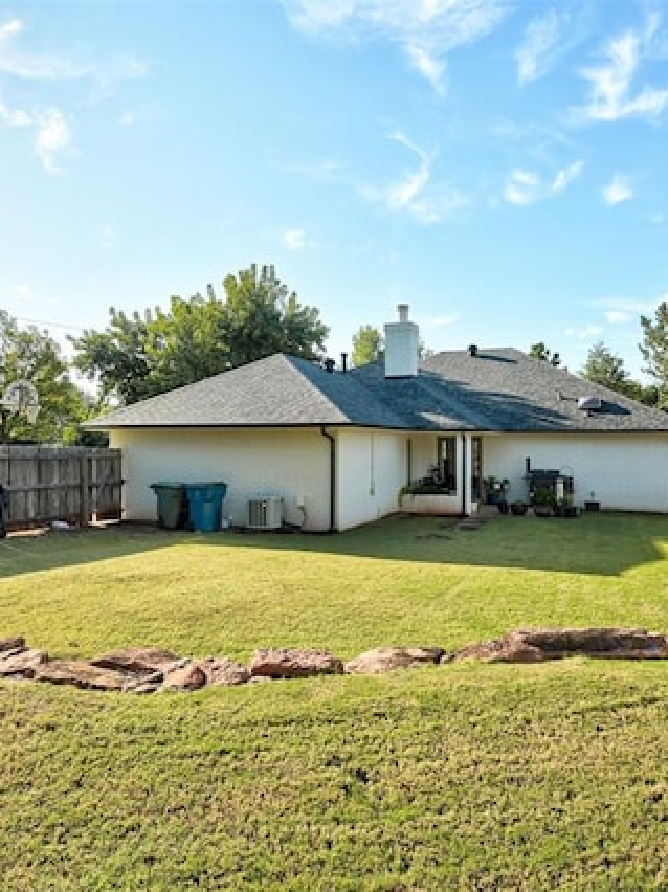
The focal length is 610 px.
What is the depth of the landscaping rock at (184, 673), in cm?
402.0
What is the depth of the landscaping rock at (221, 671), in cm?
412.5
